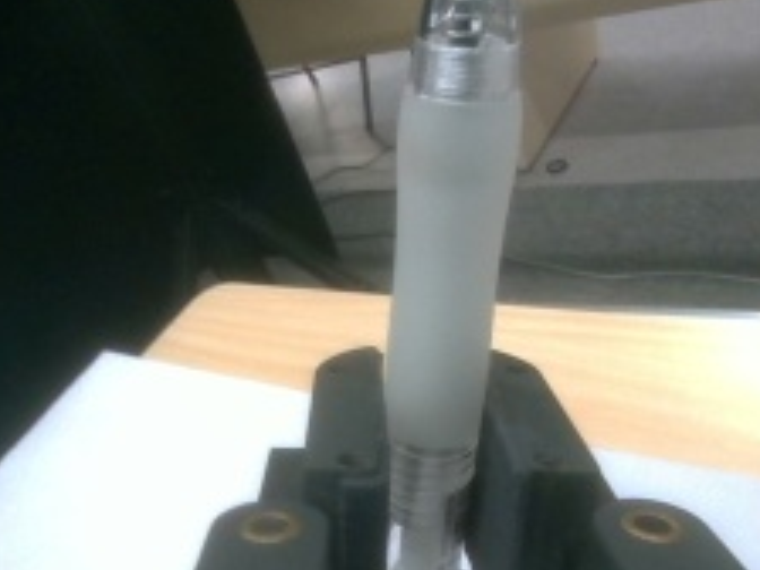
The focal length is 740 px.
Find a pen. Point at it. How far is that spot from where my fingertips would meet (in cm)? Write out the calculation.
Where the fingertips would meet: at (413, 399), depth ≈ 11.2 cm
Pen: at (459, 130), depth ≈ 6.8 cm
Ahead = object depth - fingertip depth = 6.8 - 11.2 = -4.4 cm
Right of the fingertips ≈ 0.1 cm
Down from the fingertips ≈ -2.7 cm
Distance = sqrt(ahead^2 + right^2 + down^2) = sqrt((-4.4)^2 + 0.1^2 + (-2.7)^2) = 5.2 cm
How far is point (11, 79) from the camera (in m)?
1.145
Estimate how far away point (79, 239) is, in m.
1.261
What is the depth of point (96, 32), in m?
1.259
